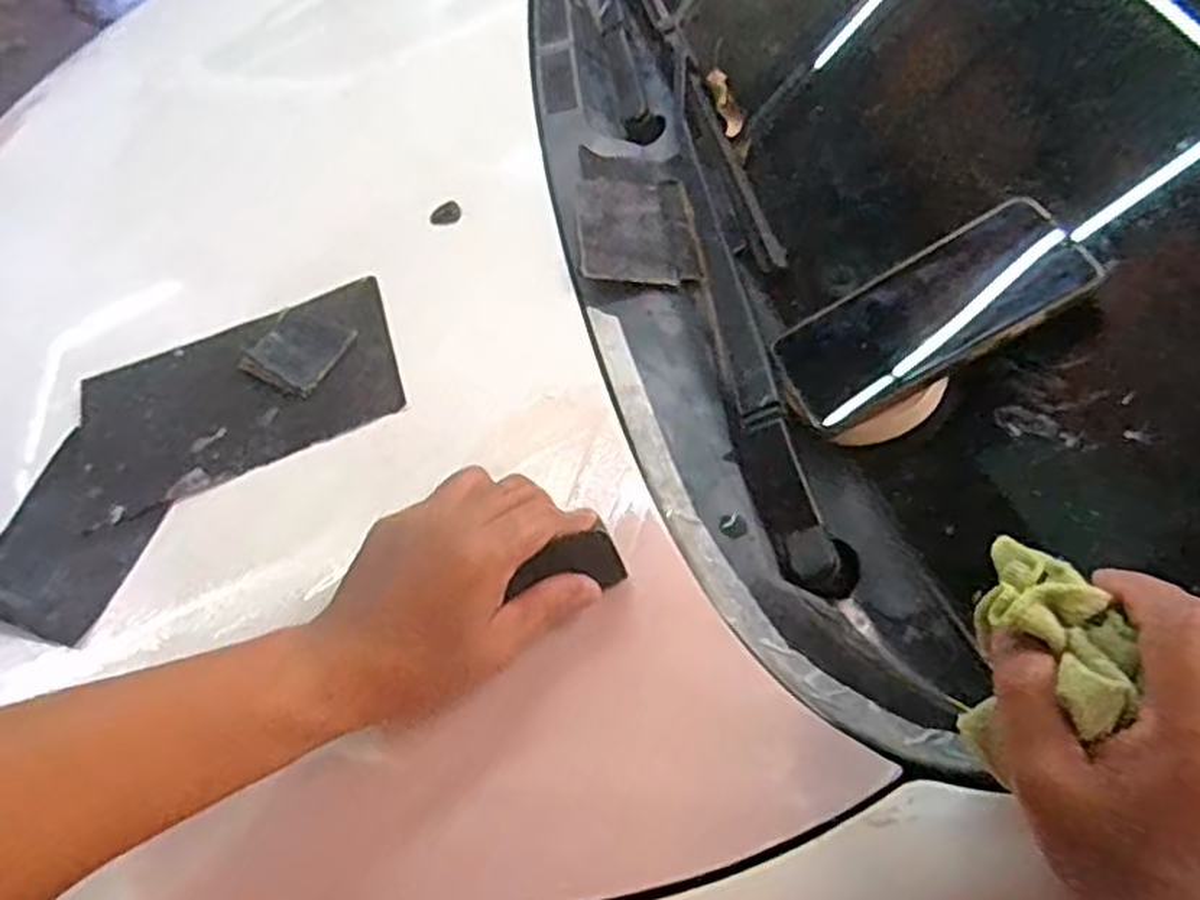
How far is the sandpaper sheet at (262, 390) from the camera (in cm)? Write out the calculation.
Edge pixels: (84, 459), (393, 347)
True size ≈ 22.8 cm
Apparent size = √((393 − 84)² + (459 − 347)²) = 329 px
Focal length ≈ 830 px
Depth = focal length × true size / apparent size = 830 × 22.8 / 329 = 57.5 cm
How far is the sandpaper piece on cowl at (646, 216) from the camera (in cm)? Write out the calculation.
Edge pixels: (639, 161), (639, 285)
True size ≈ 9.4 cm
Apparent size = 285 − 161 = 124 px
Depth = focal length × true size / apparent size = 830 × 9.4 / 124 = 62.9 cm
